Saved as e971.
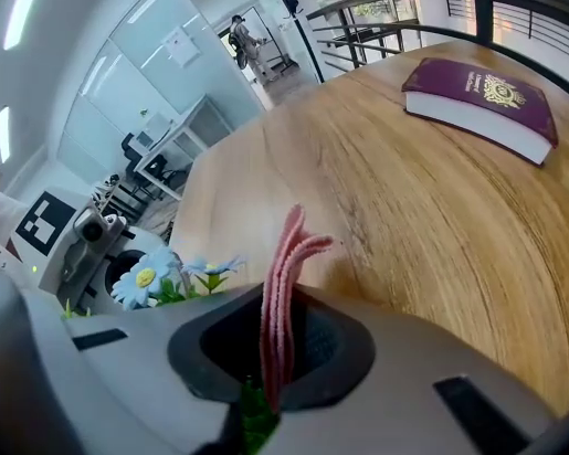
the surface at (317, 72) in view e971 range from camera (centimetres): 152.9
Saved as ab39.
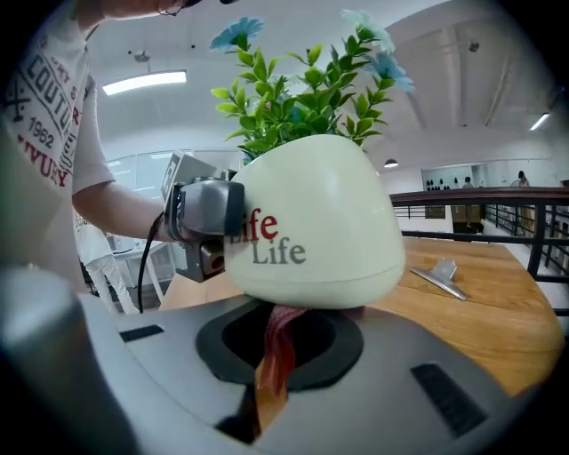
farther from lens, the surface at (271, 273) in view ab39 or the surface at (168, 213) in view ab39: surface at (168, 213) in view ab39
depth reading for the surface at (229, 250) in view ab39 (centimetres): 8.4
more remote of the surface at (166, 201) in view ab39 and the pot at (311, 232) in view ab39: surface at (166, 201) in view ab39
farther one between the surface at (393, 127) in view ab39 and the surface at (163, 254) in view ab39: surface at (393, 127) in view ab39
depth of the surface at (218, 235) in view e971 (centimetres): 27.2
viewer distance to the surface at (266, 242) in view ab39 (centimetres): 6.4
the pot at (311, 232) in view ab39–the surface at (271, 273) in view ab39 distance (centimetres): 2.8
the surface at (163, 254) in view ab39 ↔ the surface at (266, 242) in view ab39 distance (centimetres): 280.7
